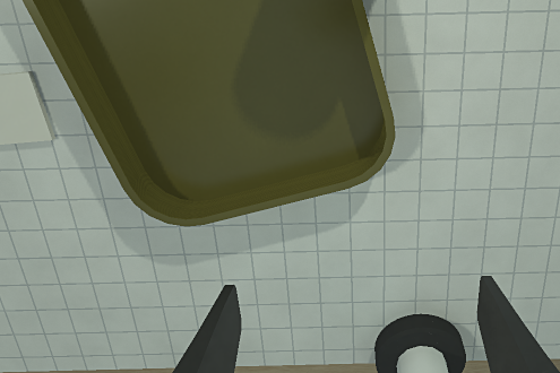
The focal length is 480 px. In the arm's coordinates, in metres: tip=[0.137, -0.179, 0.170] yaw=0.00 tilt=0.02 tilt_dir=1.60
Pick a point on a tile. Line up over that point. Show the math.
Tile: at (16, 110)
Spot straight below the gripper: (350, 81)
Gap right in the image ≈ -0.268 m
Gap up in the image ≈ -0.013 m
Image right, in the arm's axes = (cos(yaw), sin(yaw)) = (cos(0.00), sin(0.00)) = (1.000, 0.000)
Image up, in the arm's axes = (-sin(yaw), cos(yaw)) = (0.000, 1.000)
Move = gap right × image right + gap up × image up = -0.268 × (1.000, 0.000) + (-0.013) × (0.000, 1.000) = (-0.268, -0.013) m
New position = tip + move = (0.137, -0.179) + (-0.268, -0.013) = (-0.131, -0.192) m
Length of the move = √((-0.268)² + (-0.013)²) = 0.268 m
Lined up already (within 0.02 m)? 0.268 ≥ 0.02, so no
